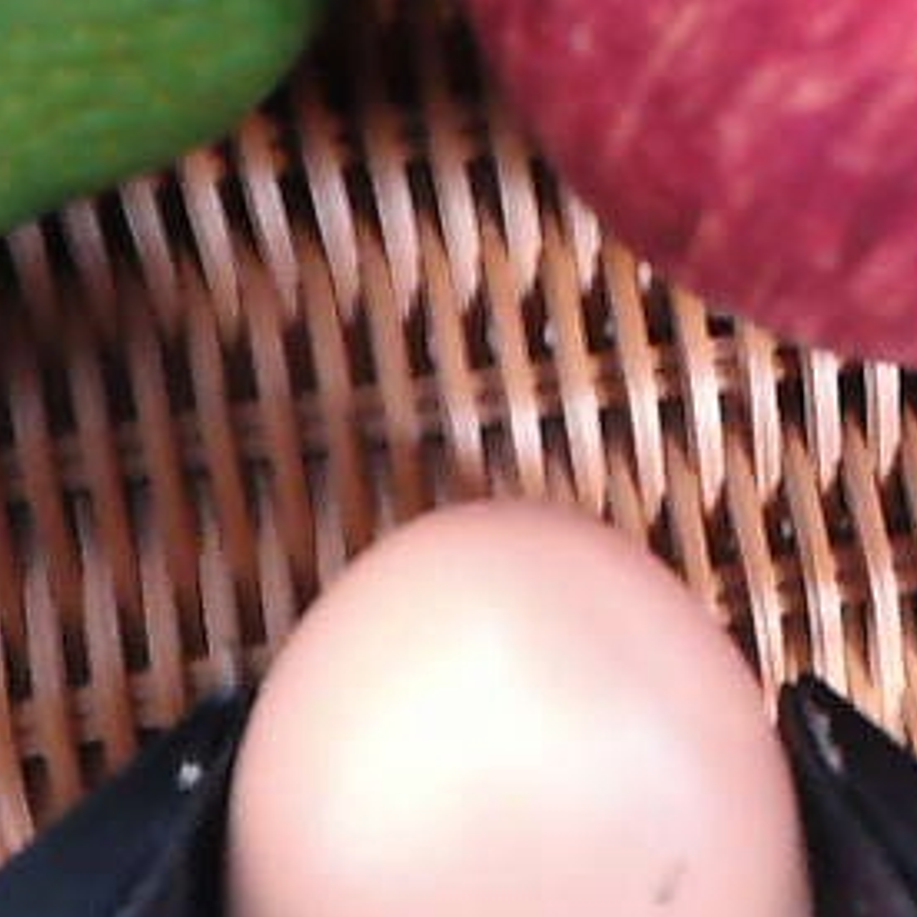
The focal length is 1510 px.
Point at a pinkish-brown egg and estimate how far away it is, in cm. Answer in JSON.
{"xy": [523, 915], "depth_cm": 9.3}
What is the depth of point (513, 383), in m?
0.129
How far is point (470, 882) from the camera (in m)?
0.093
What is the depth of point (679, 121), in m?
0.071
